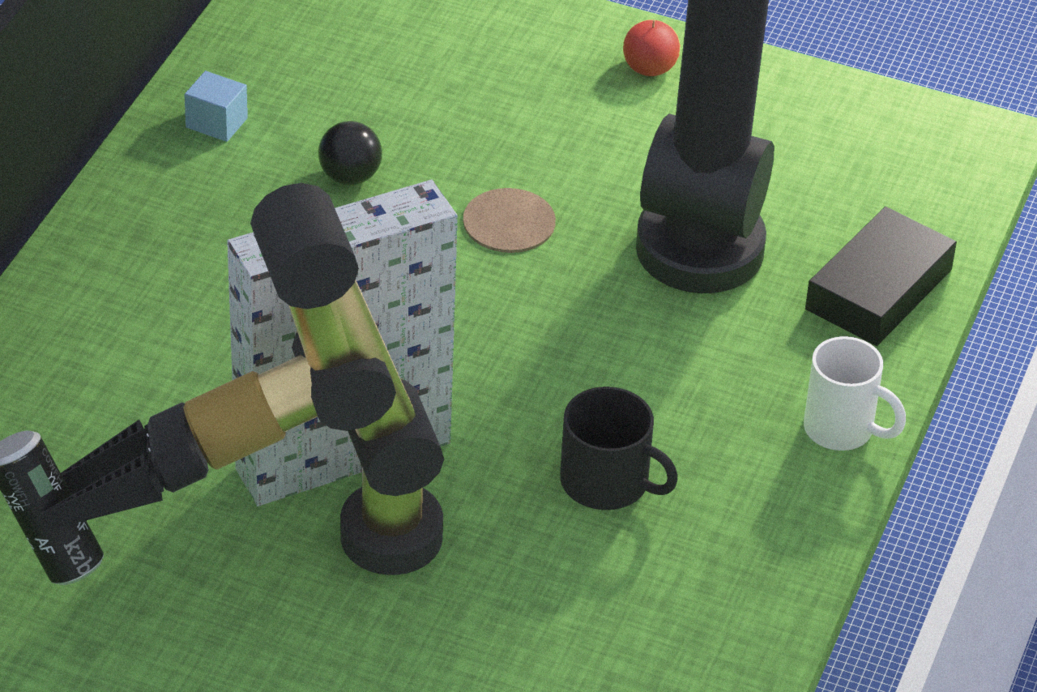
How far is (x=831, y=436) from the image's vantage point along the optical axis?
10.203 feet

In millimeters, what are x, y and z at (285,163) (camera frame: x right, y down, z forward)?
(-244, -192, 3393)

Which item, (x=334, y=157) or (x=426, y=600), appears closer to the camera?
(x=426, y=600)

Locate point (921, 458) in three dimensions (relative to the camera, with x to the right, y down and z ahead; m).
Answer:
(0.498, 0.139, 3.999)

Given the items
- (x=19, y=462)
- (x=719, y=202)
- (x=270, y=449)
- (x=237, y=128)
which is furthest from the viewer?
(x=237, y=128)

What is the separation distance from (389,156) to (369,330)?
0.644 meters

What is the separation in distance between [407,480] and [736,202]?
19.62 inches

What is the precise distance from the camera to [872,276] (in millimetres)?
3240

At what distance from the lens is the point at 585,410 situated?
3.068 m

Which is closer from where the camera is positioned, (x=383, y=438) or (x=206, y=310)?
(x=383, y=438)

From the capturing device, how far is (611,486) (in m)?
3.032

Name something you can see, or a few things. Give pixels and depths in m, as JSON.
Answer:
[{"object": "ball", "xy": [350, 152], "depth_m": 3.325}, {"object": "box", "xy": [881, 275], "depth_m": 3.241}]

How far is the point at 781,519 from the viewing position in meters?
3.053

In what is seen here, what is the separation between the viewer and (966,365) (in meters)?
4.120

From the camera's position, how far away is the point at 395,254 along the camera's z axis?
2900 mm

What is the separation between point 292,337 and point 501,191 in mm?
517

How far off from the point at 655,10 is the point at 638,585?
1.777 meters

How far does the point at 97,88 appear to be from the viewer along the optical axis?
3388 mm
